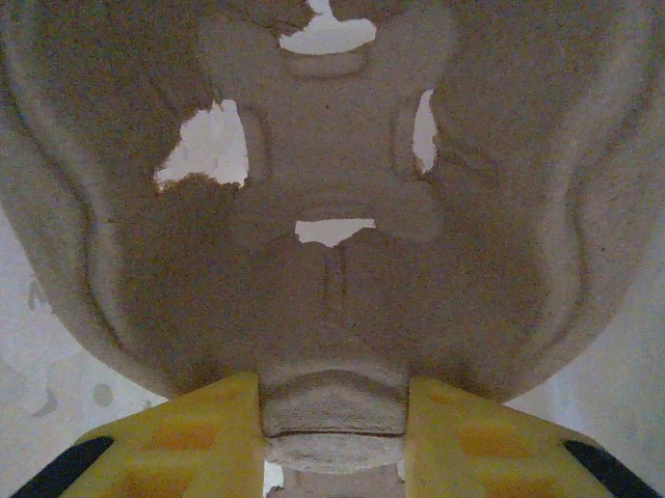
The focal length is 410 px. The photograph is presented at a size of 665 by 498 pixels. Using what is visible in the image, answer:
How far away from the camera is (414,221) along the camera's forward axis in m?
0.11

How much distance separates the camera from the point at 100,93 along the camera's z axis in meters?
0.07

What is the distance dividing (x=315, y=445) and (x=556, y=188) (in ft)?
0.22

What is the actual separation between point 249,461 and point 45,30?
2.99 inches

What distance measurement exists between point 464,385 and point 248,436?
0.05 m

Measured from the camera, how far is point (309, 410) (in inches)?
3.16

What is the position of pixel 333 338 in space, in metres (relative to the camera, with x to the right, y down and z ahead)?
(0.001, 0.019, 0.085)

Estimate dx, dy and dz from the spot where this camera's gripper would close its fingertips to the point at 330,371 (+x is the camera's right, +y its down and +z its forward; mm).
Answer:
(-1, -9, -13)

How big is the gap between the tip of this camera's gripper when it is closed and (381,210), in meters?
0.05

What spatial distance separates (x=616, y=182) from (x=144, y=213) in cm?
8.7

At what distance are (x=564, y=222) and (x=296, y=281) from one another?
5.7cm

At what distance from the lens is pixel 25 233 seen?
2.75 inches

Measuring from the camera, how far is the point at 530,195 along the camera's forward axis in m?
0.08

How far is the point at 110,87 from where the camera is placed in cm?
7.3

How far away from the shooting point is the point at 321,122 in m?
0.12

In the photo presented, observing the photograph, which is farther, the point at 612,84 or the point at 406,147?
the point at 406,147

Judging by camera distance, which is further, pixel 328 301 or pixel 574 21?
pixel 328 301

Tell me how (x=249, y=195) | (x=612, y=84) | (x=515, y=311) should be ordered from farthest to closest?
(x=249, y=195)
(x=515, y=311)
(x=612, y=84)

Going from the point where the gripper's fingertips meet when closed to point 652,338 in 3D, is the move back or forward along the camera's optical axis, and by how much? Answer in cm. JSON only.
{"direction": "forward", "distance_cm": 12.5}

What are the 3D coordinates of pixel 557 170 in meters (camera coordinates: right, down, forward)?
(0.039, -0.014, 0.070)

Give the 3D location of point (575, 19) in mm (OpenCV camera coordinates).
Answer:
(38, -36, 63)

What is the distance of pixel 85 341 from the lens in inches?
3.18

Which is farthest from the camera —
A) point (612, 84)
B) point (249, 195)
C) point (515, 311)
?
point (249, 195)

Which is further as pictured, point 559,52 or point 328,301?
point 328,301

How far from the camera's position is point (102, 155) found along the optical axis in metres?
0.07

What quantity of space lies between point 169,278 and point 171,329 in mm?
11

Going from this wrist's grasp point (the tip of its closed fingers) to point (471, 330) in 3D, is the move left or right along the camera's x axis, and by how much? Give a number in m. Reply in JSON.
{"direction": "right", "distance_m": 0.029}
